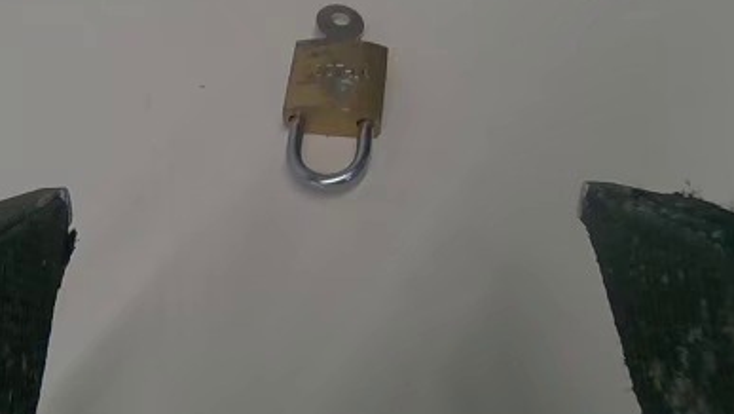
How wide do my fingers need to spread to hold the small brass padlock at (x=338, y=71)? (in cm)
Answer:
About 2.2 cm
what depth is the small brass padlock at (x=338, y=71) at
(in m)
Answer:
About 0.180 m
